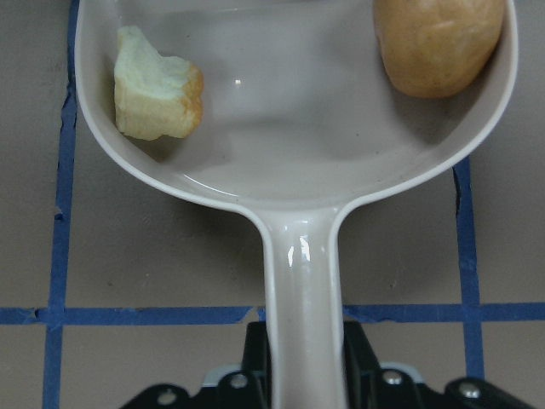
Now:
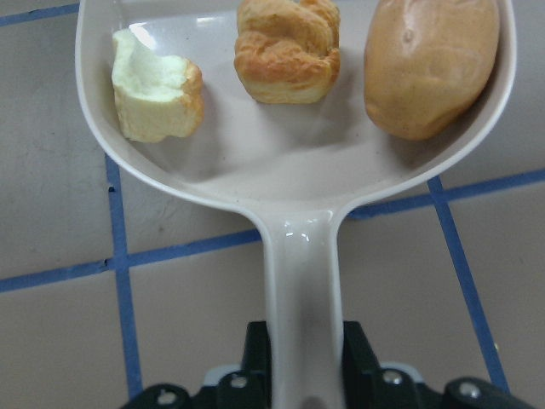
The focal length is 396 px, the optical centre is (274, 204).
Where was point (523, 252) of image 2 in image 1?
out of view
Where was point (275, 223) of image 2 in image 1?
moved
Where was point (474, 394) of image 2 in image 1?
on the gripper
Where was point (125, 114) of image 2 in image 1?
moved
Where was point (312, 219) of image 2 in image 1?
moved
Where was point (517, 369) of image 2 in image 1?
out of view
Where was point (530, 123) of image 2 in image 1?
out of view
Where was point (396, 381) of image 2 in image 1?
on the gripper
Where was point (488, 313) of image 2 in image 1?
out of view
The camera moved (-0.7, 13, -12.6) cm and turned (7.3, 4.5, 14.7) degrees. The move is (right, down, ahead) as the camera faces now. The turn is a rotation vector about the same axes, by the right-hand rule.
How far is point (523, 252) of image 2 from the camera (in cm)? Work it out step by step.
In image 1: out of view, so can't triangulate
Estimated depth ~ 31.8 cm
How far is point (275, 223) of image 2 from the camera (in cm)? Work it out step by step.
In image 1: it moved, so can't triangulate
Estimated depth ~ 16.1 cm
